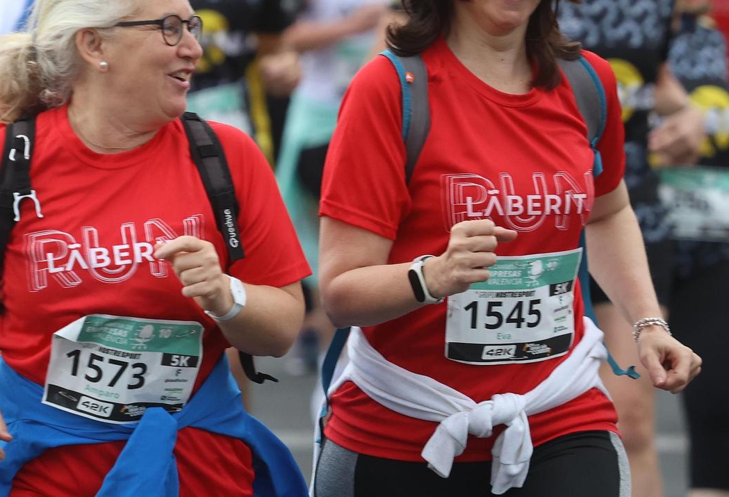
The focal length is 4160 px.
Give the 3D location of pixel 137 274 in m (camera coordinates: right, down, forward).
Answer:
(-0.41, 0.05, 7.51)

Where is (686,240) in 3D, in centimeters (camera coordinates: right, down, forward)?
(90, -2, 1169)

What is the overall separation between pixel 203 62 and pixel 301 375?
16.5ft

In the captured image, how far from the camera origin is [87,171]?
768 cm

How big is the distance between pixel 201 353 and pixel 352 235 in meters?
0.38

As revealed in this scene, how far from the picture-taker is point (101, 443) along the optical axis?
24.9 ft

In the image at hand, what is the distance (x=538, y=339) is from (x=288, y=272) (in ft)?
1.92

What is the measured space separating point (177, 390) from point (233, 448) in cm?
21

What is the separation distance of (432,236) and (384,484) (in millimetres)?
517

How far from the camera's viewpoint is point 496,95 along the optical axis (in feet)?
26.4

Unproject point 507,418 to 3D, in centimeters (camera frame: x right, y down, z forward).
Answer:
(27, 32, 787)

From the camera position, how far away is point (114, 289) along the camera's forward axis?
750 centimetres

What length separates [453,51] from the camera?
8172 mm

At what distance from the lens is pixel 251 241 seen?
770 cm

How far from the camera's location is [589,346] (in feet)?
27.3

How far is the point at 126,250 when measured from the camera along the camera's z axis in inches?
295

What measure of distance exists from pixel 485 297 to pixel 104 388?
806 millimetres

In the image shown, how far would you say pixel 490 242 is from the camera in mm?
7265
